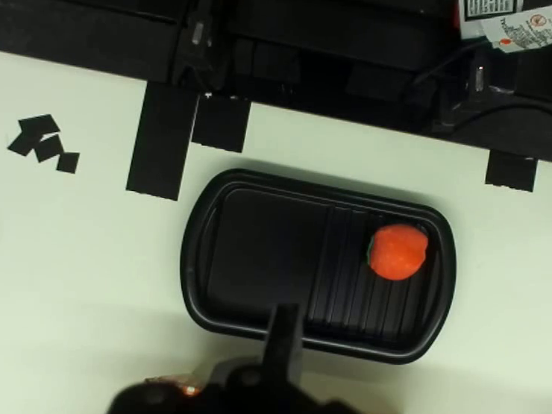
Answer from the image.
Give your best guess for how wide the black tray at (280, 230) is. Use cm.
Around 14.6 cm across.

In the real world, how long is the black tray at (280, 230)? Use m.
About 0.257 m.

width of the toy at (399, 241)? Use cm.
Around 5.0 cm across.

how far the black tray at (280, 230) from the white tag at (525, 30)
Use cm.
About 27.6 cm.

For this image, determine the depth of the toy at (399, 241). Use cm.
The depth is 48.7 cm.

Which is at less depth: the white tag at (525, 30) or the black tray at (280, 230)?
The white tag sits closer.

